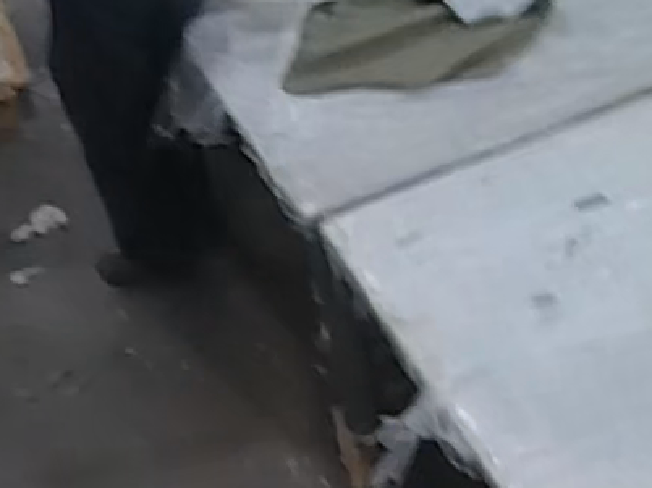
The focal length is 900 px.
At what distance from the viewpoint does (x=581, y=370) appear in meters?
1.080

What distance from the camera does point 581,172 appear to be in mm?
1336

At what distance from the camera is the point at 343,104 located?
5.087ft

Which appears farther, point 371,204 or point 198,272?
point 198,272

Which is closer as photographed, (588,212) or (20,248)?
(588,212)

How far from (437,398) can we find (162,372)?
1.111m

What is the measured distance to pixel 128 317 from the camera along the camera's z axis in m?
2.165

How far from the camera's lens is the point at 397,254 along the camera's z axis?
1.304 m

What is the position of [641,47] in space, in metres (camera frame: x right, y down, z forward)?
(0.542, -0.337, 1.511)

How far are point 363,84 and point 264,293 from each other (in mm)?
772

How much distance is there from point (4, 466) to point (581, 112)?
4.316 ft

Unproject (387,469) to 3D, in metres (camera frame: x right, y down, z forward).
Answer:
(0.078, 0.283, 1.137)

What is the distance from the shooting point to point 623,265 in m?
1.190

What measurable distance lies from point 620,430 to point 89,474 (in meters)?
1.182

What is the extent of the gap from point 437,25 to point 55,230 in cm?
125.5

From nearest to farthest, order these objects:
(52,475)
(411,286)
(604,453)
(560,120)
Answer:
(604,453) → (411,286) → (560,120) → (52,475)

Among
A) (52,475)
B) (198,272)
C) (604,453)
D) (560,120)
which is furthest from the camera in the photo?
(198,272)

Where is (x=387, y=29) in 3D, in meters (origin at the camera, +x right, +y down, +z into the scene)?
(0.118, -0.413, 1.717)

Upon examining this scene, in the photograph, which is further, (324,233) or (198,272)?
(198,272)

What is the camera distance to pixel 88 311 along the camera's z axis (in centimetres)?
220.5

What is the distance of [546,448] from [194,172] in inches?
51.92

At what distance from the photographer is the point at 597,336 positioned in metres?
1.119

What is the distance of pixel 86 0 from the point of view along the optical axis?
182.1cm
